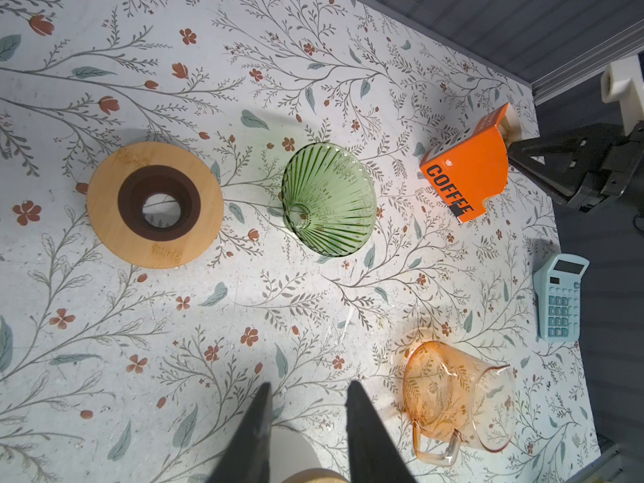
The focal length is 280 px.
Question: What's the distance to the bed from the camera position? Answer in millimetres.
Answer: can't see any bed

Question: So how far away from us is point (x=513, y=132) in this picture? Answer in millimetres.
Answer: 371

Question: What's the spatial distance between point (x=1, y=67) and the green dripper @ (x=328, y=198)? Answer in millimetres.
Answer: 284

